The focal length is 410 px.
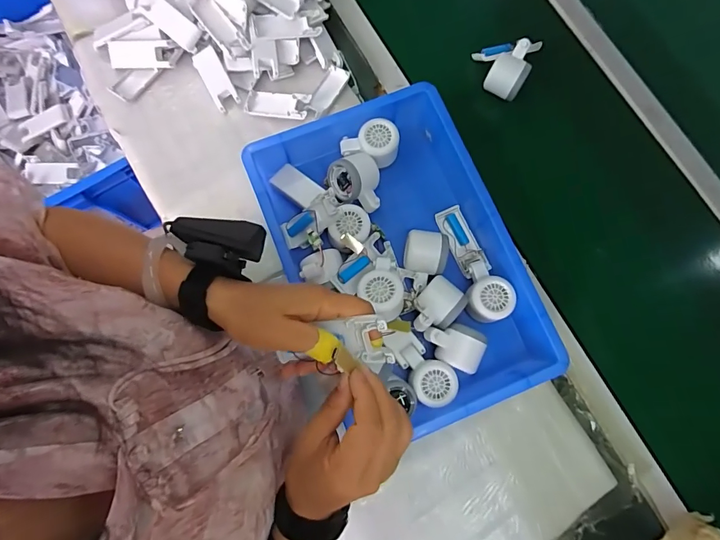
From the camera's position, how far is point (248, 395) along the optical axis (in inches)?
13.16

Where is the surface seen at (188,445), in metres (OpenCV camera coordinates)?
(-0.114, 0.117, 0.273)

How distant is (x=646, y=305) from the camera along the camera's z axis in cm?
70.9

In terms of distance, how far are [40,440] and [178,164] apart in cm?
50.2

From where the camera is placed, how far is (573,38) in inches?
27.49

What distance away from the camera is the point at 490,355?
22.70 inches

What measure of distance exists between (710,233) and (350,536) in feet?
2.382

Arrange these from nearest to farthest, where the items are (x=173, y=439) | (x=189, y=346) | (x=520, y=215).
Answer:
(x=173, y=439) → (x=189, y=346) → (x=520, y=215)

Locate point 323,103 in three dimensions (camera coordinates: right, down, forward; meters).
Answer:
(-0.057, -0.264, 0.645)

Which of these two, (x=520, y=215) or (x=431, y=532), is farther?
(x=520, y=215)

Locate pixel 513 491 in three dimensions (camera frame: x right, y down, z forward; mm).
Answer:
(200, 288, 531)

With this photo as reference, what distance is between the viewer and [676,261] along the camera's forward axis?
696 mm

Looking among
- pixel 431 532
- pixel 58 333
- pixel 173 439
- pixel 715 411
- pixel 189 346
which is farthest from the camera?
pixel 715 411

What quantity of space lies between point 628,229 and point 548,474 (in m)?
0.465

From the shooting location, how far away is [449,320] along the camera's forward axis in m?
0.529

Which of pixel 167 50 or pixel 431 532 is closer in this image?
pixel 431 532

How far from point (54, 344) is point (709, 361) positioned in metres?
0.826

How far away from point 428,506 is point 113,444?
433 mm

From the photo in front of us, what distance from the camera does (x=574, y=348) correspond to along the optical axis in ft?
1.937

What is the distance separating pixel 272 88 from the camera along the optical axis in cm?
65.9

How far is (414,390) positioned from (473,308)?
0.438ft

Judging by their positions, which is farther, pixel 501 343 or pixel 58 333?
pixel 501 343

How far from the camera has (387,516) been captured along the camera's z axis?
530 mm
